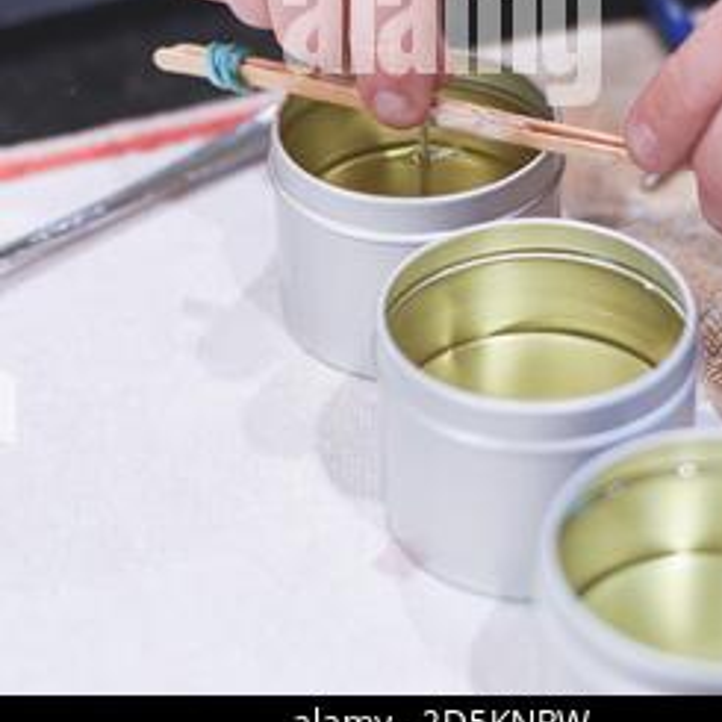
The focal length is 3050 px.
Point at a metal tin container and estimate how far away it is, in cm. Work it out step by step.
Position in the image: (520, 384)
Endpoints: (411, 552), (617, 234)
Size in pixels = sqrt((617 - 411)**2 + (552 - 234)**2) = 379 px
Real size ~ 8.7 cm
Depth = focal length * real size / size in pixels = 3050 * 8.7 / 379 = 70.0 cm
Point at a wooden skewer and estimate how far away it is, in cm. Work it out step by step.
Position in the image: (437, 116)
Endpoints: (154, 57), (626, 151)
Size in pixels = sqrt((626 - 154)**2 + (151 - 57)**2) = 481 px
Real size ~ 11.6 cm
Depth = focal length * real size / size in pixels = 3050 * 11.6 / 481 = 73.6 cm
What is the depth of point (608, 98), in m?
0.85
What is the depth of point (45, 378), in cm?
74.5
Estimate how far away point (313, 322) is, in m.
0.74
